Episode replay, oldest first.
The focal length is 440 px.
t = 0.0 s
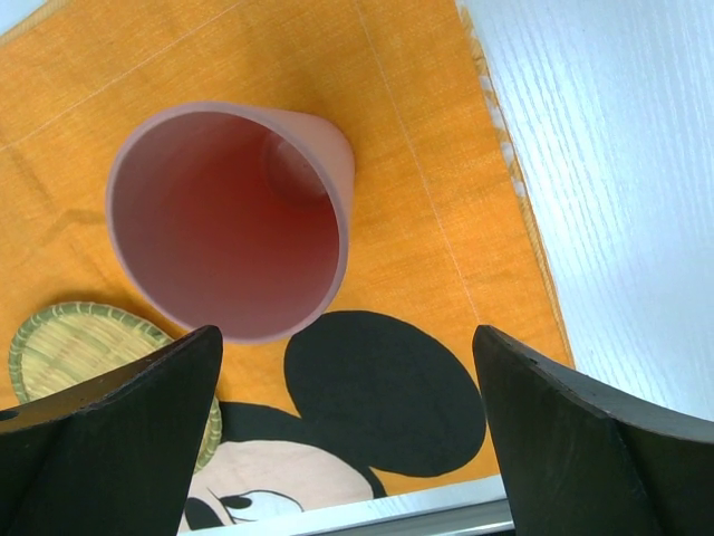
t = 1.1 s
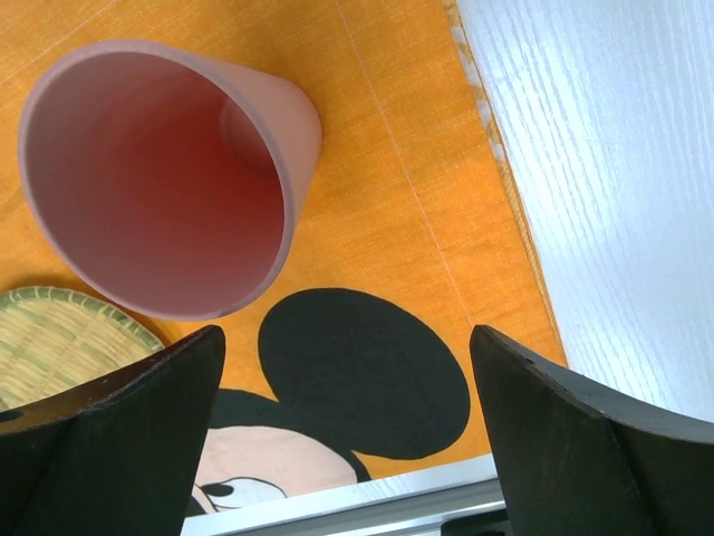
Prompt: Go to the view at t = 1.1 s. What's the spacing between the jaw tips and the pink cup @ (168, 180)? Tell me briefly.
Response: 108 mm, roughly.

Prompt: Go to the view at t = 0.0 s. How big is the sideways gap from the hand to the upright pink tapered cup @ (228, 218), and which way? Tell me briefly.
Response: Probably 59 mm left.

